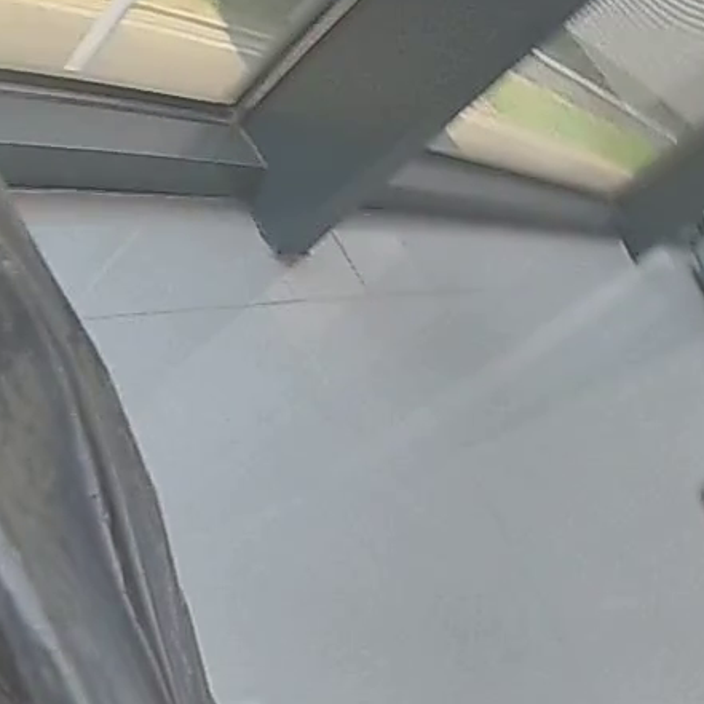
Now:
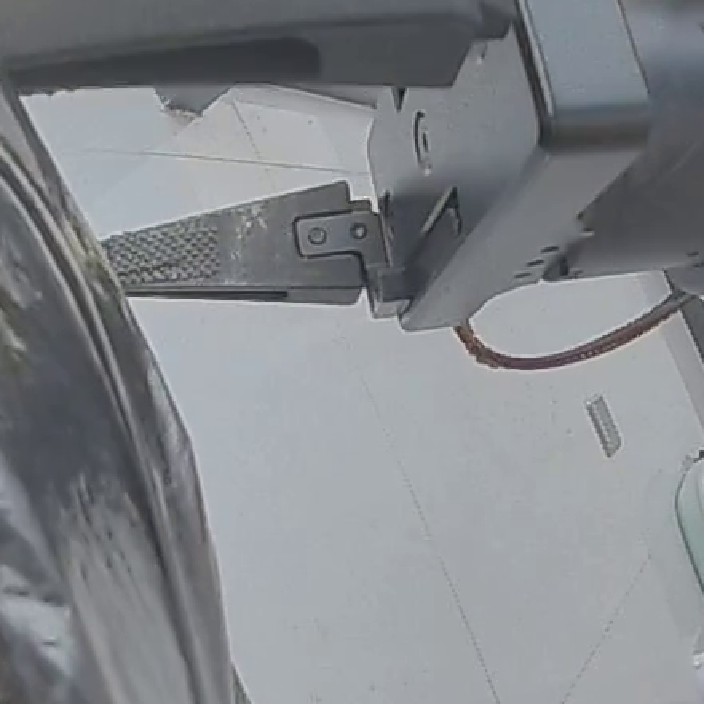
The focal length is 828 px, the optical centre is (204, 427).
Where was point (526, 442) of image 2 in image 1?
[637, 530]
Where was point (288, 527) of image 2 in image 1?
[439, 674]
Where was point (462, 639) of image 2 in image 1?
out of view
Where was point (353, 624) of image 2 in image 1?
out of view
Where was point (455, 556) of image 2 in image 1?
[595, 674]
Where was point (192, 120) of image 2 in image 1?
[297, 262]
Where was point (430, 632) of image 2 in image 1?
out of view
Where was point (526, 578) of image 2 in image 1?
[662, 684]
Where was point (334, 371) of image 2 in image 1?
[462, 502]
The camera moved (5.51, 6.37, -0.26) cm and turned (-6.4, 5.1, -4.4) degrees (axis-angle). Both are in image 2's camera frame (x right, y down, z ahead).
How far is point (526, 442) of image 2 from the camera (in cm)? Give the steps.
In image 1: (637, 530)
Lens distortion: too large to triangulate
Estimated depth ≈ 123.6 cm
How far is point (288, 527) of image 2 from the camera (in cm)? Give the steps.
In image 1: (439, 674)
Lens distortion: too large to triangulate
Estimated depth ≈ 76.4 cm
